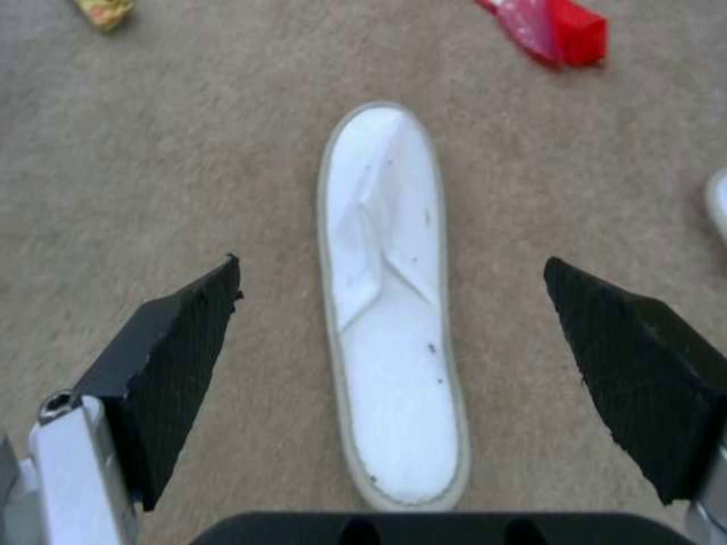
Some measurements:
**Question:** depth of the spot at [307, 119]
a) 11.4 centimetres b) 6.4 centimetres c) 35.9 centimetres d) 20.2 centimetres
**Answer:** c)

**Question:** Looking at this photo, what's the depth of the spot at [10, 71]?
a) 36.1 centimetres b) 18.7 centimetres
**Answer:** a)

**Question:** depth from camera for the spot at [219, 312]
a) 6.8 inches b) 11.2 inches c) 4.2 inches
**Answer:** c)

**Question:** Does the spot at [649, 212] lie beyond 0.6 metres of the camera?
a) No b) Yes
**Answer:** a)

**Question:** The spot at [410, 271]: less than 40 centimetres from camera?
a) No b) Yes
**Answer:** b)

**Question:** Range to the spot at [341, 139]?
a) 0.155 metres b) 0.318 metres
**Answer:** b)

